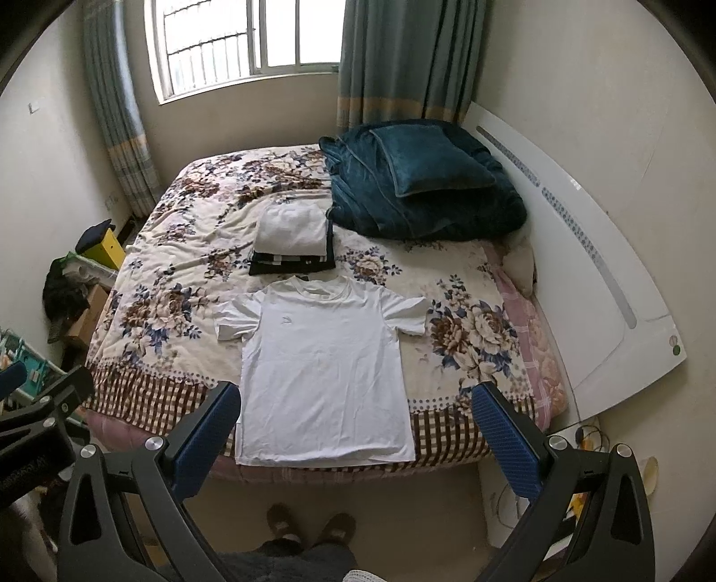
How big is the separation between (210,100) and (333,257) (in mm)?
1768

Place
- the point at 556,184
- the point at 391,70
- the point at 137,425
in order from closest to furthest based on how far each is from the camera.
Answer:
the point at 137,425 < the point at 556,184 < the point at 391,70

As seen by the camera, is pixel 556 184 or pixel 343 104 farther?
pixel 343 104

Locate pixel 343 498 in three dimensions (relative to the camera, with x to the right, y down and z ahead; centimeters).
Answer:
(-5.3, 85.3, 100.3)

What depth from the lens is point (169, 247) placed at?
110.5 cm

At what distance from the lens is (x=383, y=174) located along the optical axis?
1.153m

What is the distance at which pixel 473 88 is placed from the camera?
1414 millimetres

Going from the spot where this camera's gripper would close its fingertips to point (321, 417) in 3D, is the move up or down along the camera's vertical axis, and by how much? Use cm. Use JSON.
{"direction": "down", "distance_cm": 28.2}

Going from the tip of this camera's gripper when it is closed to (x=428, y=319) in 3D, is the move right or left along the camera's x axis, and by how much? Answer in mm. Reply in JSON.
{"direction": "right", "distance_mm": 255}

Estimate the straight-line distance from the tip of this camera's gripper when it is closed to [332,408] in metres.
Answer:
0.677

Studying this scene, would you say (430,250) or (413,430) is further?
(430,250)

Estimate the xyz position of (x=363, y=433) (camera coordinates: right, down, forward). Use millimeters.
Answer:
(21, 360, 714)

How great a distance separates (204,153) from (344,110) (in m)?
1.227

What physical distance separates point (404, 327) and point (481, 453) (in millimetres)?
498

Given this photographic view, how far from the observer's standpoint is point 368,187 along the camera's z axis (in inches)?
45.56

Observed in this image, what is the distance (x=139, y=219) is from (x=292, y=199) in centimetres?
199.7

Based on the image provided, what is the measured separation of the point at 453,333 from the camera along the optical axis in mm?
930

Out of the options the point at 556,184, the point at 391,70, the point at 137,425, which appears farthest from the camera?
the point at 391,70

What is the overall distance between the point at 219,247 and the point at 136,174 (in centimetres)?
167.2

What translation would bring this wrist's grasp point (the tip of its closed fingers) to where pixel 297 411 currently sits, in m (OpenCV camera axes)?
(-0.167, 0.267, 0.608)

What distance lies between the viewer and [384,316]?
94.1 centimetres

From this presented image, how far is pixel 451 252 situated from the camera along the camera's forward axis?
3.864 feet

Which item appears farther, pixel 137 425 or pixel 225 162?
pixel 225 162

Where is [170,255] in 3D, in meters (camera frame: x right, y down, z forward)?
(-0.872, -0.231, 1.073)

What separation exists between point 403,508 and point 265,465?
28.81 inches

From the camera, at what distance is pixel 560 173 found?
0.873 metres

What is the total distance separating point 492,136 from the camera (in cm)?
130.4
